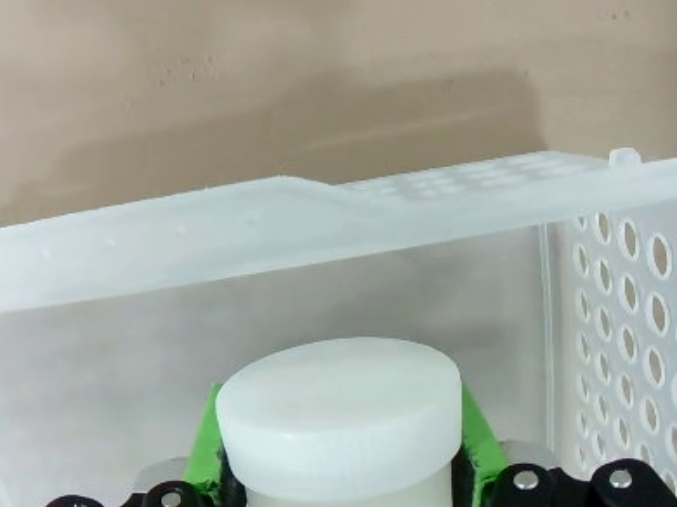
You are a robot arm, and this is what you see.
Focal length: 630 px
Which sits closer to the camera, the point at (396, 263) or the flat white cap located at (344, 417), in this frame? The flat white cap located at (344, 417)
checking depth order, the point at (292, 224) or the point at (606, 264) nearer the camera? The point at (292, 224)
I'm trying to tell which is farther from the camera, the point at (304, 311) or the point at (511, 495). The point at (304, 311)
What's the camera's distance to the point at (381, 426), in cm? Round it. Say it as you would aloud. Eleven centimetres
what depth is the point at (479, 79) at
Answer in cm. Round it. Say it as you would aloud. Fifteen centimetres
